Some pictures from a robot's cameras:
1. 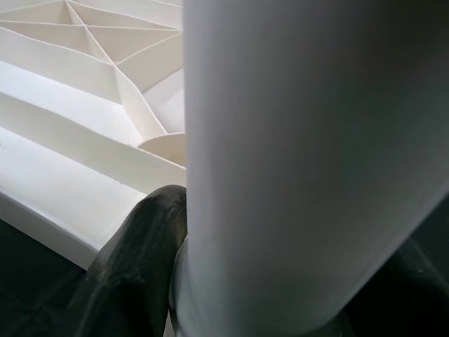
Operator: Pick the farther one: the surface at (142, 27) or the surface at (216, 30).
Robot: The surface at (142, 27).
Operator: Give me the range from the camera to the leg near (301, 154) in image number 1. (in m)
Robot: 0.047 metres.
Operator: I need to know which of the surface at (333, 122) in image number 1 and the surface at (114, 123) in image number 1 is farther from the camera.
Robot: The surface at (114, 123) in image number 1.
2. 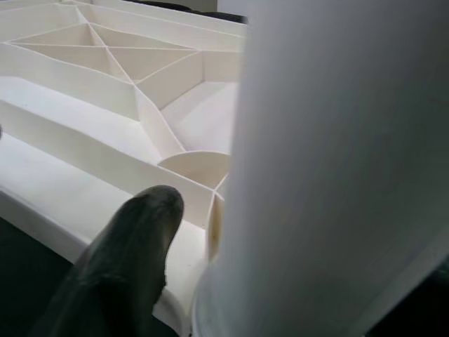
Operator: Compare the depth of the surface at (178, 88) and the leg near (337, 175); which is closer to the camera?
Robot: The leg near (337, 175).
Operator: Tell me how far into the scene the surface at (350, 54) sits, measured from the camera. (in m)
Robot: 0.048 metres.
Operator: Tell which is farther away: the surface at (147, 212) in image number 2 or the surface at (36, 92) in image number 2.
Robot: The surface at (36, 92) in image number 2.
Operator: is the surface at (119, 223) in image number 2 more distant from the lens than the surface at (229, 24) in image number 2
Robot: No.
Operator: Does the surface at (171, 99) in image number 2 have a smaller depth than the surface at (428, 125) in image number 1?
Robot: No.
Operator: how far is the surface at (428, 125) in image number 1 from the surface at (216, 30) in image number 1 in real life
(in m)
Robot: 0.040 metres.
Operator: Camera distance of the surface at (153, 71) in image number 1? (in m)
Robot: 0.211 metres.
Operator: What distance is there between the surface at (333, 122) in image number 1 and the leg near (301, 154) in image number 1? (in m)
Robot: 0.007 metres.
